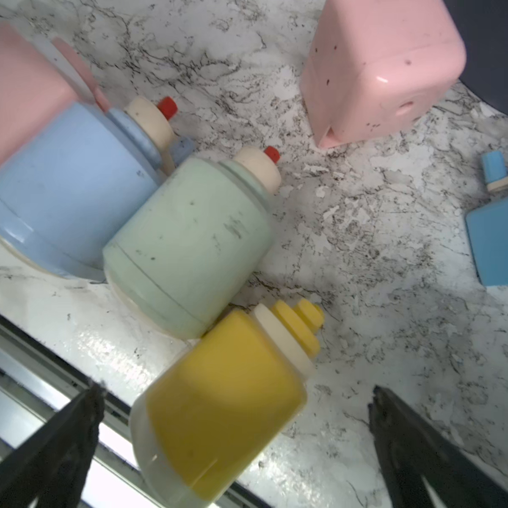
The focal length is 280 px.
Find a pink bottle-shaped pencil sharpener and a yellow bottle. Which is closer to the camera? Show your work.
Pink bottle-shaped pencil sharpener: pixel (384, 66), depth ≈ 13.5 cm
Yellow bottle: pixel (217, 406), depth ≈ 10.1 cm
Compare the depths: 10.1 < 13.5
Closer to the camera: yellow bottle
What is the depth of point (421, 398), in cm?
18.1
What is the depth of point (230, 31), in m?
0.226
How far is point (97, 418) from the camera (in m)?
0.096
